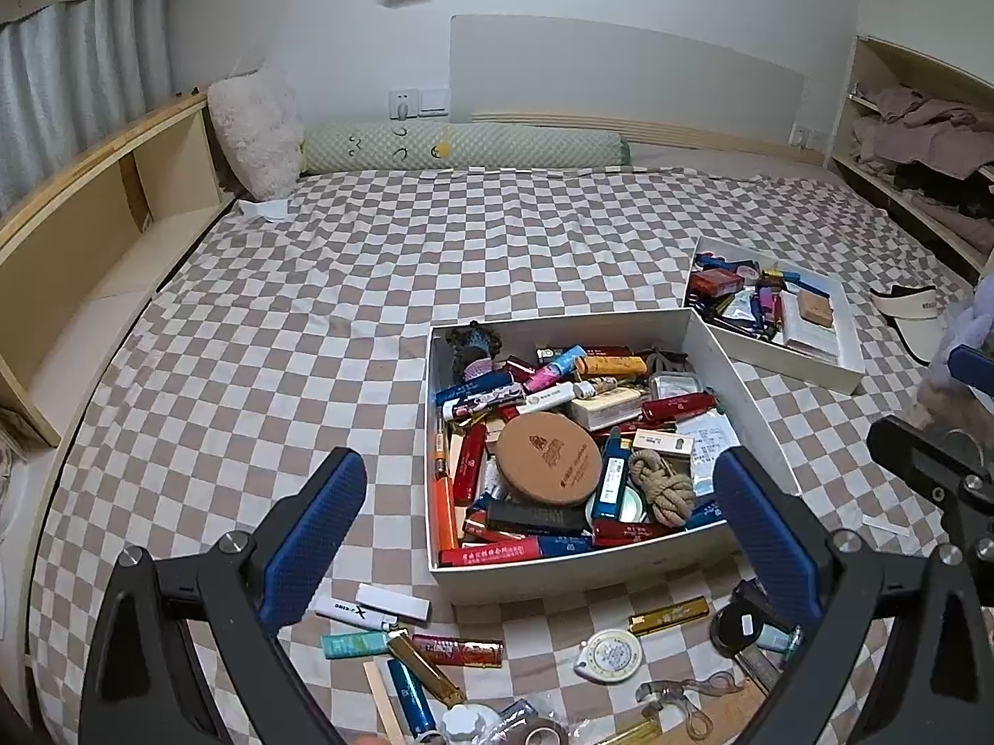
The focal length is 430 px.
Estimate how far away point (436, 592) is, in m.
0.331
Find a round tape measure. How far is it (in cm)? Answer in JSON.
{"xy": [613, 653], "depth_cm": 28.0}
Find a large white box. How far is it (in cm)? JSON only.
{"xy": [596, 570], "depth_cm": 29.4}
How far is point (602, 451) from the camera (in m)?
0.391
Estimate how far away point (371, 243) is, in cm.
75.7
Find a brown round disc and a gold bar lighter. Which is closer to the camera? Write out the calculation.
Brown round disc: pixel (549, 460), depth ≈ 35.6 cm
Gold bar lighter: pixel (669, 617), depth ≈ 31.0 cm
Comparison: 31.0 < 35.6
Answer: gold bar lighter
